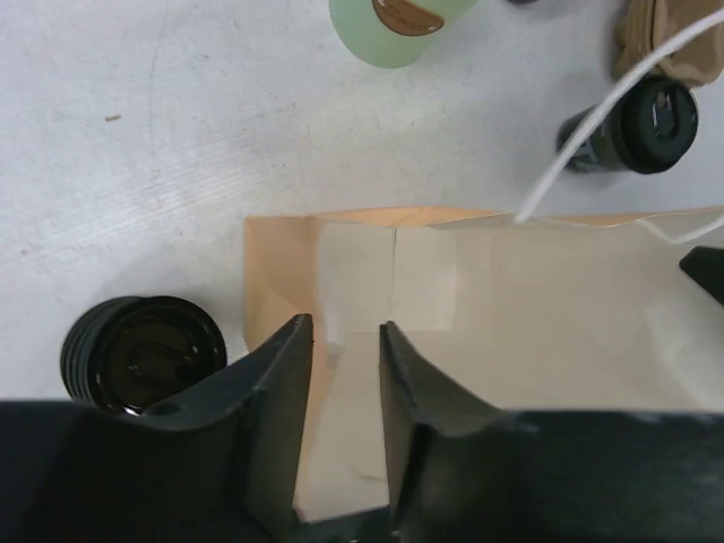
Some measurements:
Input: Range to the surface at (x=242, y=188)? Round it.
Output: 39 centimetres, roughly.
Input: distance from camera to the surface at (x=509, y=268)? Round it.
Output: 47 centimetres, roughly.
Input: Depth difference? the surface at (x=476, y=104) vs. the surface at (x=265, y=203). Round it.
Output: 6 centimetres farther.
Input: Guess how far the surface at (x=332, y=318) is from the lens. Round it.
Output: Depth: 41 centimetres.
Input: The surface at (x=376, y=72) and the surface at (x=506, y=281): distance? Round it.
Output: Just about 25 centimetres.
Input: What's the distance to the surface at (x=506, y=281) from the camera position? Round it.
Output: About 47 centimetres.
Input: Where along the depth axis is the surface at (x=376, y=72), counting from the camera? Round it.
Output: Estimated at 42 centimetres.
